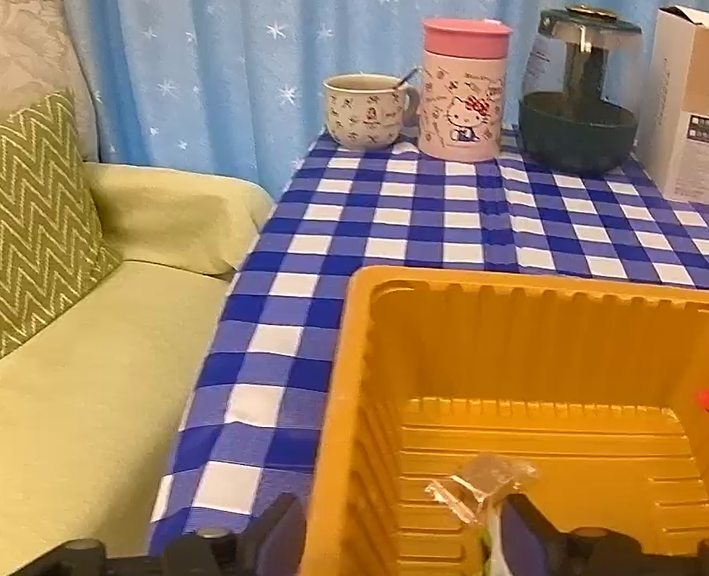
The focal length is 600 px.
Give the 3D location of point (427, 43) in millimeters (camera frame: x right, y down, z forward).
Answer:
(67, -241, 552)

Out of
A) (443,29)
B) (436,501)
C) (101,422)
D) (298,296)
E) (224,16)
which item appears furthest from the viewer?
(224,16)

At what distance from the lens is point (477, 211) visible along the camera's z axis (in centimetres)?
48.7

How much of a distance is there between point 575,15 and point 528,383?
1.317ft

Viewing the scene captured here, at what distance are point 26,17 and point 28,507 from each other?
87.3cm

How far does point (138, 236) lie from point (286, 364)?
830 millimetres

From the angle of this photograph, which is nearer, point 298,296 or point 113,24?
point 298,296

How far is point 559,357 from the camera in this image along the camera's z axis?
0.295m

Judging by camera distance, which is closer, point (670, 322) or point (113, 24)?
point (670, 322)

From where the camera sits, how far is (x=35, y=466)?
2.243 feet

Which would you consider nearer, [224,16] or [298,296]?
[298,296]

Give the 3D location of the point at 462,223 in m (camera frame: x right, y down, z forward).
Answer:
(0.084, -0.052, 0.469)

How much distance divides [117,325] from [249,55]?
49.5 cm

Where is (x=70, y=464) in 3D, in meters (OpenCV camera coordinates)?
(-0.373, 0.217, 0.693)

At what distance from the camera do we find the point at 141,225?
3.464 feet

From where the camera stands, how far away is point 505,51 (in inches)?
21.78

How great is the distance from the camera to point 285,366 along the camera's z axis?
0.333 metres

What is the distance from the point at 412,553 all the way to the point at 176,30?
3.376 ft

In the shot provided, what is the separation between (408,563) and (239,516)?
0.078m

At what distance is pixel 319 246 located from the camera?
438 millimetres

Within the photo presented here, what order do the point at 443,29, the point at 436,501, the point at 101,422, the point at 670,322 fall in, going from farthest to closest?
the point at 101,422
the point at 443,29
the point at 670,322
the point at 436,501

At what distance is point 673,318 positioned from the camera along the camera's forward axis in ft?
0.919

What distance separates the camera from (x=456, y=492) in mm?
259
